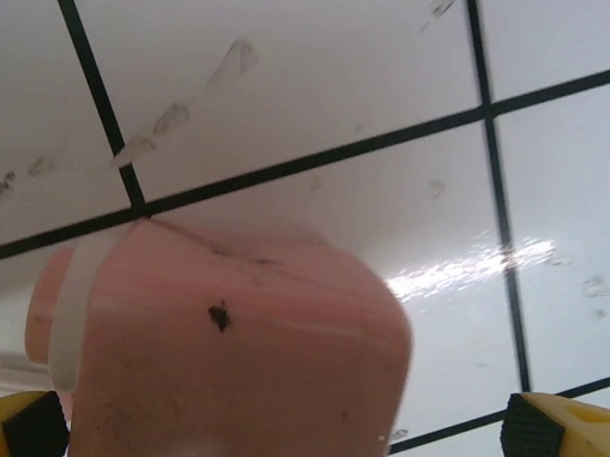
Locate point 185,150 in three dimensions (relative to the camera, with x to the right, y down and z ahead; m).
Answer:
(-0.032, -0.021, 0.125)

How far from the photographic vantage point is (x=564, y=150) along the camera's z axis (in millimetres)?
143

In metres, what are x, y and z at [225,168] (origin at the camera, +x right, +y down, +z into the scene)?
(-0.022, -0.016, 0.128)

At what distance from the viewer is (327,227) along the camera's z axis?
13.6 cm

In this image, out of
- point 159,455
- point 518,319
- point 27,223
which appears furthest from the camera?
point 518,319

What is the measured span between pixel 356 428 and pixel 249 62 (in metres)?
0.091

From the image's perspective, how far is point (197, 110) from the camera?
124 millimetres

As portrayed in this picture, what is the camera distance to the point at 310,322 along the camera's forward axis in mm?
79

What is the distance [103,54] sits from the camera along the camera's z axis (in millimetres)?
117

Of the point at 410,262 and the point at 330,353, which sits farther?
the point at 410,262

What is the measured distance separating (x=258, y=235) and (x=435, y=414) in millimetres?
86

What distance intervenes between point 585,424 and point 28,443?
9.4 centimetres

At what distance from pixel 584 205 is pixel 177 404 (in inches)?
5.21

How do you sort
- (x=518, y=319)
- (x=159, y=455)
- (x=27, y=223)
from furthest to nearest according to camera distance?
(x=518, y=319)
(x=27, y=223)
(x=159, y=455)

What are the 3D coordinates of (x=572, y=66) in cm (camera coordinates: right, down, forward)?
(7.4, -4.5, 13.7)

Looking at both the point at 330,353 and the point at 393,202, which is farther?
the point at 393,202

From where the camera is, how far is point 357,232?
0.138 metres

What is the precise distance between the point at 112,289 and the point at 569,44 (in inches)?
5.30

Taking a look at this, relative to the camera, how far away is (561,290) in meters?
0.154

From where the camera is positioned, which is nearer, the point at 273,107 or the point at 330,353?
the point at 330,353

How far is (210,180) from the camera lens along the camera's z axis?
0.128m

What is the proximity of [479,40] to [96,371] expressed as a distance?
123mm

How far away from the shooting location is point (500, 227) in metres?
0.145
